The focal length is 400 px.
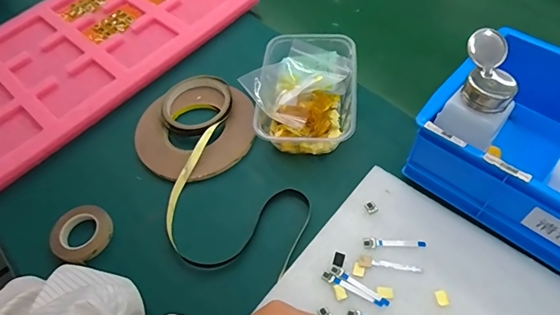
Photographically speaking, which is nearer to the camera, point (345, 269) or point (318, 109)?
point (345, 269)

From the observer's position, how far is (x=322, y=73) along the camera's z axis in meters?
0.490

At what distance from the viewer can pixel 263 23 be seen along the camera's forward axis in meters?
0.651

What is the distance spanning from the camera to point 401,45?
0.577 meters

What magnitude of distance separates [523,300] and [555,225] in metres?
0.074

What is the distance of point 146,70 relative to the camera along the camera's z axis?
56.5cm

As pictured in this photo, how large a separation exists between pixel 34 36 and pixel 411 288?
0.682 meters

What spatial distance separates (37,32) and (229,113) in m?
0.398

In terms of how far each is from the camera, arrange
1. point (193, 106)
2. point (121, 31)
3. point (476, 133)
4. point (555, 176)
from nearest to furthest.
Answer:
point (476, 133) → point (555, 176) → point (193, 106) → point (121, 31)

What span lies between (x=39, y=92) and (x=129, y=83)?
13.7cm

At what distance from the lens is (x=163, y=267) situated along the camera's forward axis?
407 mm

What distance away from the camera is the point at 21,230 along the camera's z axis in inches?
17.22

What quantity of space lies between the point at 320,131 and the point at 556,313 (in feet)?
0.922

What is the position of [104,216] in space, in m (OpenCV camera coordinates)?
(-0.197, 0.066, 0.444)

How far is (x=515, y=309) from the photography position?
0.352 m

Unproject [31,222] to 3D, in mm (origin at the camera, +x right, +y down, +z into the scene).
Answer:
(-279, 73, 444)

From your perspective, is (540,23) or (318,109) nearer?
(318,109)

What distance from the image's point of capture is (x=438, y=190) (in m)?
0.415

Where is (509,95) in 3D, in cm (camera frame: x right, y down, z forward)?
(19.3, -5.2, 33.2)

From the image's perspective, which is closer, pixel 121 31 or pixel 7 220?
pixel 7 220

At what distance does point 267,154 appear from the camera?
0.484 metres

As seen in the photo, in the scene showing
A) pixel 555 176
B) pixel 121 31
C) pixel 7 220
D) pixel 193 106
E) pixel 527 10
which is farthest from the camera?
pixel 527 10

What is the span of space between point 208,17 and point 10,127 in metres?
0.320
